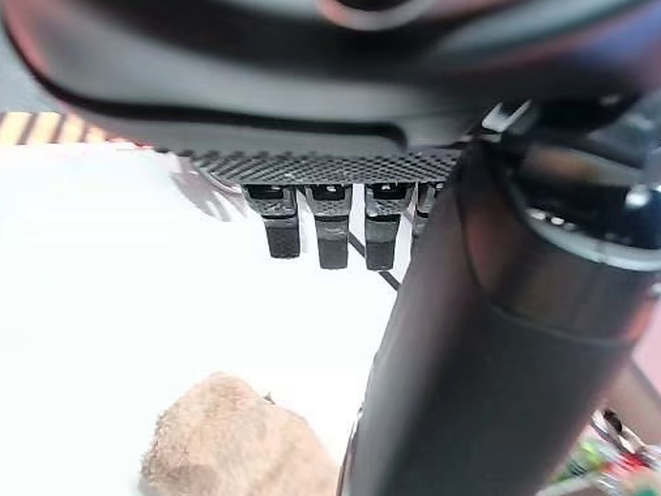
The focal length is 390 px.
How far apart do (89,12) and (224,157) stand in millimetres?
30

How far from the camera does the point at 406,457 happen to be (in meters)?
0.08

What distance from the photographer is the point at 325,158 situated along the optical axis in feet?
0.24

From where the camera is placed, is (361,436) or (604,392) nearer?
(604,392)

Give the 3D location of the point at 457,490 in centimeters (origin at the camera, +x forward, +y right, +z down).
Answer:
(8.1, 2.8, 5.3)

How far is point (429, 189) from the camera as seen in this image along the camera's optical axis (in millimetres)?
116

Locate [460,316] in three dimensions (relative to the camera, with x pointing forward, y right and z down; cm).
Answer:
(5.9, 2.0, 1.1)

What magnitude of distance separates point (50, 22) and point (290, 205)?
0.327 ft

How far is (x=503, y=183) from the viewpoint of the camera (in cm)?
5.4

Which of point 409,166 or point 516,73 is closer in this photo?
point 516,73

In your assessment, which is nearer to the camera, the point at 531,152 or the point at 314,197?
the point at 531,152

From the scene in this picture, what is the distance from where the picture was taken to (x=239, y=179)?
0.10m

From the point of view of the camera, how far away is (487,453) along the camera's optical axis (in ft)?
0.24

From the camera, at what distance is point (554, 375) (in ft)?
0.19

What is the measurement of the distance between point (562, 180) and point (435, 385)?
0.04 metres

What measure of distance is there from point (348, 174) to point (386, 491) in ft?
0.25

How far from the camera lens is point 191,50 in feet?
0.16

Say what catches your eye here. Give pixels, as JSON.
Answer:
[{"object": "cloth", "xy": [246, 479]}]
